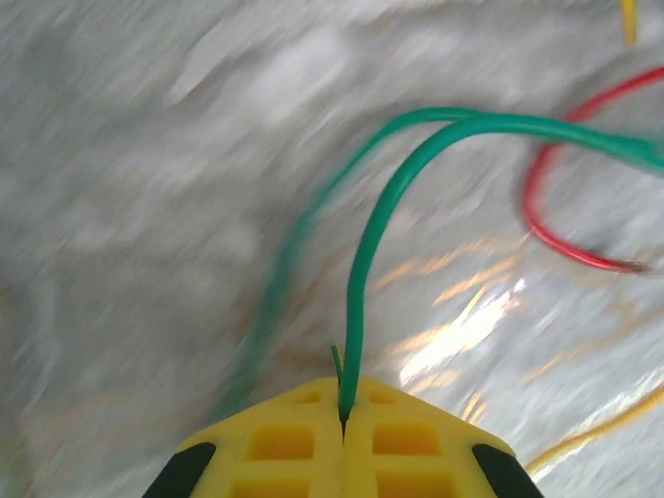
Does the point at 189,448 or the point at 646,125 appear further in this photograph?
the point at 646,125

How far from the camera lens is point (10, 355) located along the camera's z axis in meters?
0.088

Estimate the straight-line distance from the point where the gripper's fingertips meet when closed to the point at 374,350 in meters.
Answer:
0.014

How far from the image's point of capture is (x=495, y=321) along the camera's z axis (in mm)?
99

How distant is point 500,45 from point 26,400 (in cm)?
13.2

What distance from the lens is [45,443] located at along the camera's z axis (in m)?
0.091

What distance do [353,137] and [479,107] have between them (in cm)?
3.0

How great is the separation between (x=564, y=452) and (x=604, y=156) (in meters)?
0.077

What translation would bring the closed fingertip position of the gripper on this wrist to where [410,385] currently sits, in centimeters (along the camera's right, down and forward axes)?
(1.7, -0.2, 0.6)

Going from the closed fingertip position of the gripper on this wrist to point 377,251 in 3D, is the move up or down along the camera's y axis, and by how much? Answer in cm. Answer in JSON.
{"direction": "up", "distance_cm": 3.5}

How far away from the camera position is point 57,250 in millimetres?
86

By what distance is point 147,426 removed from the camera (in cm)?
9.3

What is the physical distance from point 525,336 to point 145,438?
0.094 meters

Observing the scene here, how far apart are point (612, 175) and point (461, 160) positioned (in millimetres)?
39

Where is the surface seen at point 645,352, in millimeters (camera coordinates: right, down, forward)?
(81, 27, 105)

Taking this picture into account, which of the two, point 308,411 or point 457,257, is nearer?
point 308,411

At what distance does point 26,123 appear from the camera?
8.2 centimetres

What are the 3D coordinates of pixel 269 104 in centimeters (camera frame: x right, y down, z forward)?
(-1.4, -3.1, 8.6)

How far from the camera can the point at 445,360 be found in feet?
0.326

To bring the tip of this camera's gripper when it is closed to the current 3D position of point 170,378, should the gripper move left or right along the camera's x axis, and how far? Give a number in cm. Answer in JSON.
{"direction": "left", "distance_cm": 3.9}

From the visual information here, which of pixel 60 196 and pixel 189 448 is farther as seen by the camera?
pixel 60 196

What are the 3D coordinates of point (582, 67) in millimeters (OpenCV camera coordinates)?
(56, -42, 93)

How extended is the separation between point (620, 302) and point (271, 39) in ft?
0.344

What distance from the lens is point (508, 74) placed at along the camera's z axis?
9.1 centimetres

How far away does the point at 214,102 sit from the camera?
8.5cm
